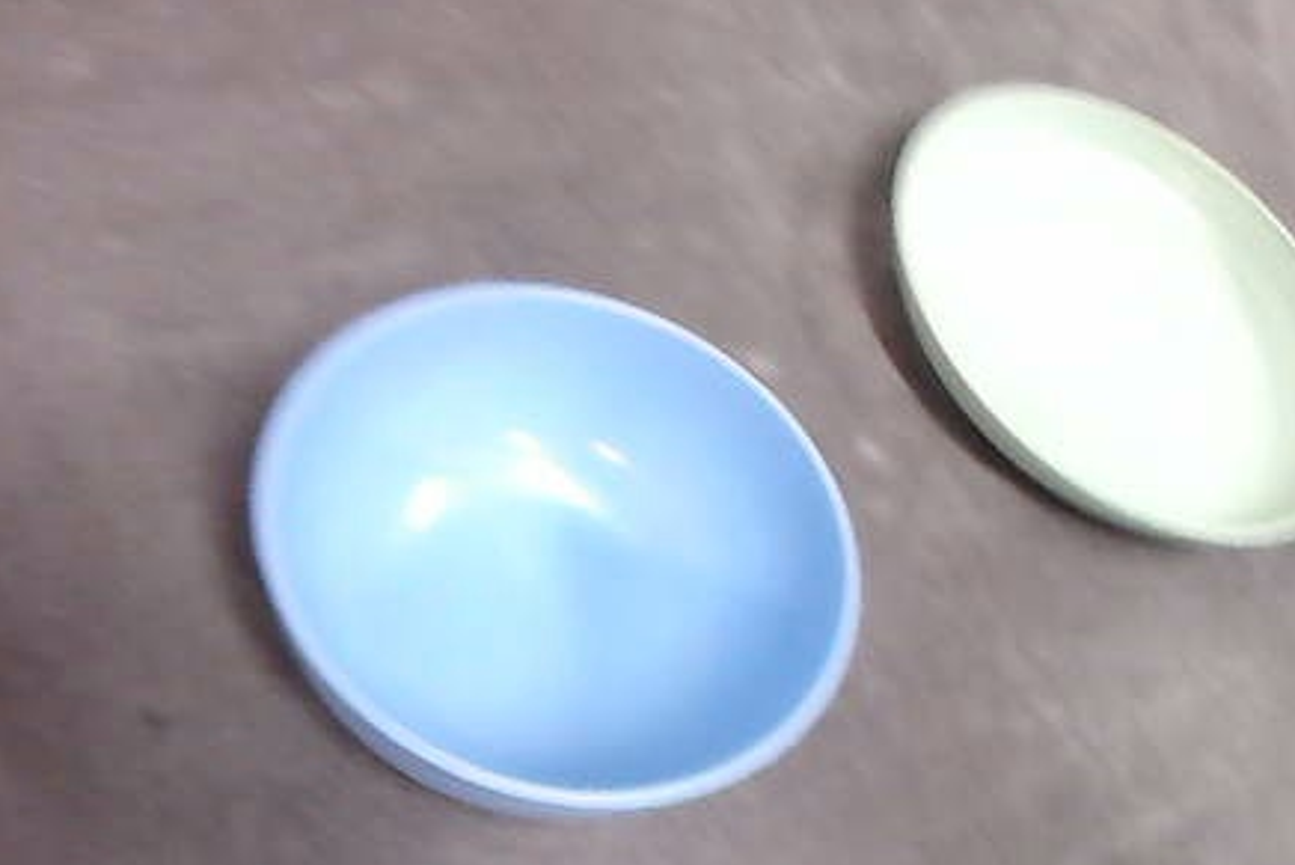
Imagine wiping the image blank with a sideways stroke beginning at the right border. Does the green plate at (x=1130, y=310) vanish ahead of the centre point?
yes
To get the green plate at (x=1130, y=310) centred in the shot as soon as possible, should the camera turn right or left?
right
